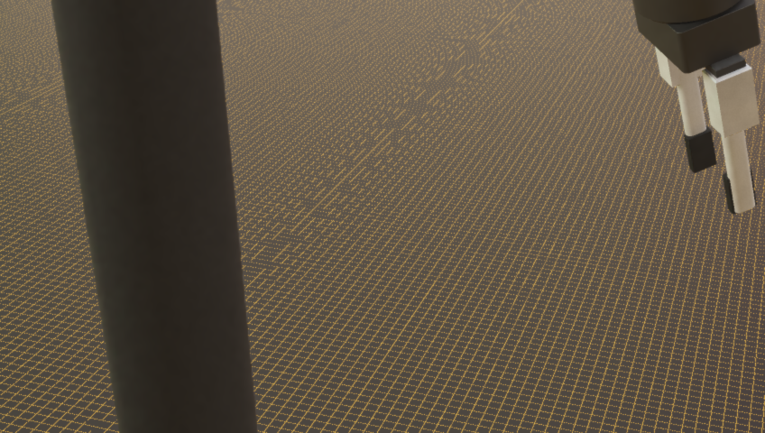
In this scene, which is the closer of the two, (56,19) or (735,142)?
(56,19)

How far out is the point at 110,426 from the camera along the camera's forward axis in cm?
113.6

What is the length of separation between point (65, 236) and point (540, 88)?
937mm

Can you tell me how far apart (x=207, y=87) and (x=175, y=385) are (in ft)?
0.415

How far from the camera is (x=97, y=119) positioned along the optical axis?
18.71 inches

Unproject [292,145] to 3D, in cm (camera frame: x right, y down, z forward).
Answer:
(-12.7, -10.0, 183.8)

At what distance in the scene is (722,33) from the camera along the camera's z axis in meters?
0.806

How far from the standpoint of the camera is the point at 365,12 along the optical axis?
259.7 cm

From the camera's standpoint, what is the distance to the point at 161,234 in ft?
1.620

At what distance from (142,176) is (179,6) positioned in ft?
0.216

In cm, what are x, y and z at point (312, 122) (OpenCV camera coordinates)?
(-10.5, -14.1, 193.9)

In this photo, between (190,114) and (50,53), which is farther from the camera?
(50,53)

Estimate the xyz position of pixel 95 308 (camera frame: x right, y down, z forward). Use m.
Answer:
(-0.298, 0.096, 1.342)

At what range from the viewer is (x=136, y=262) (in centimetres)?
50.0

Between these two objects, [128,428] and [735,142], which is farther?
[735,142]

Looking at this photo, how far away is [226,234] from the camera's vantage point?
513mm

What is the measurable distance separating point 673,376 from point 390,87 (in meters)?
0.969

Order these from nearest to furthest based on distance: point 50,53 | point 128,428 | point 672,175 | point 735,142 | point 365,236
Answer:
point 128,428
point 735,142
point 365,236
point 672,175
point 50,53

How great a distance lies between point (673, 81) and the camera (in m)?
0.895

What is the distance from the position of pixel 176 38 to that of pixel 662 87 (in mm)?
1825

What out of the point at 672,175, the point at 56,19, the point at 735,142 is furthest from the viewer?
the point at 672,175

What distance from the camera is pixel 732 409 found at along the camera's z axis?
3.985 feet

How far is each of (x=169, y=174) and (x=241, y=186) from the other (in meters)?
1.203
